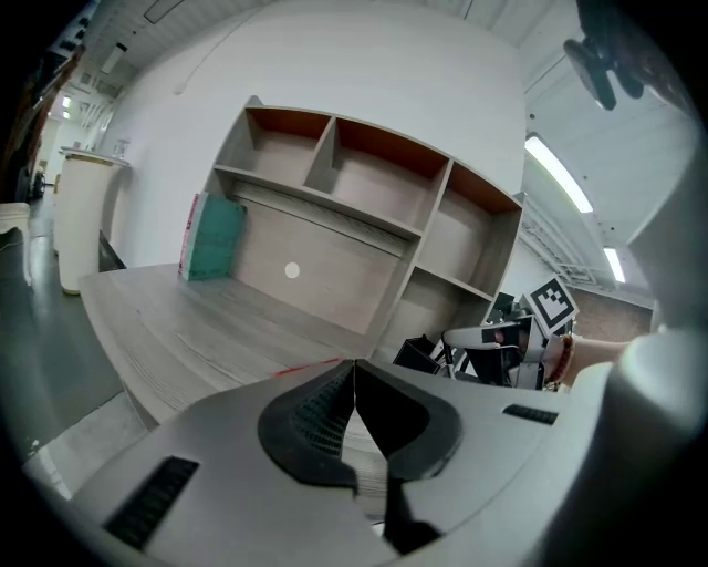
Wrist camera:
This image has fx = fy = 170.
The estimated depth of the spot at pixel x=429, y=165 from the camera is 38 cm.
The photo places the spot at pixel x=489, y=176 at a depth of 42 cm.
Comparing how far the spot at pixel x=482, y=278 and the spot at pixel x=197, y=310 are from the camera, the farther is the spot at pixel x=482, y=278.
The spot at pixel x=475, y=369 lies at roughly 21 cm from the camera.
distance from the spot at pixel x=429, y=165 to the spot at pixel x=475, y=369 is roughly 48 cm
